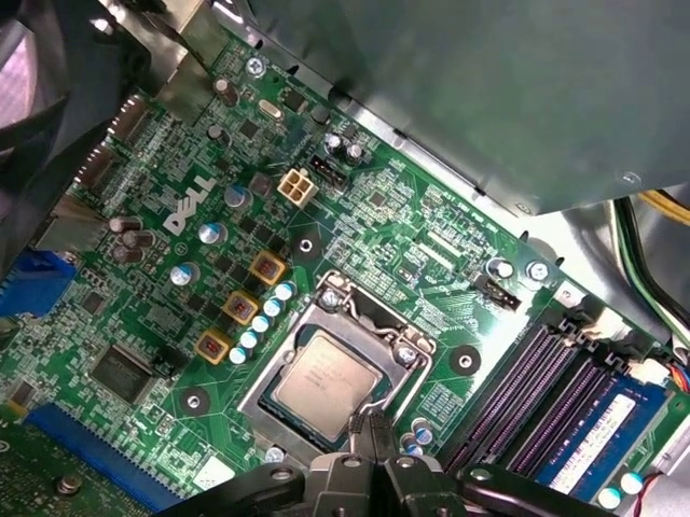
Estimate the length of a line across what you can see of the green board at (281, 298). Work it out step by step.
True size ~ 16.0 cm
Edges: (155, 476), (389, 147)
Size in the image = sqrt((389 - 155)**2 + (476 - 147)**2) = 404 px
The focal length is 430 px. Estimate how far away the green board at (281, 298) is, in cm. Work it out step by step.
Distance from the camera = focal length * true size / size in the image = 430 * 16.0 / 404 = 17.0 cm
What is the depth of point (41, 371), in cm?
16.9
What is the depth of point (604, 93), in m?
0.077
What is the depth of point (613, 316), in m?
0.144
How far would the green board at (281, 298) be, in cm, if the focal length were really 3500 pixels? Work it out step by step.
Distance from the camera = focal length * true size / size in the image = 3500 * 16.0 / 404 = 138.6 cm
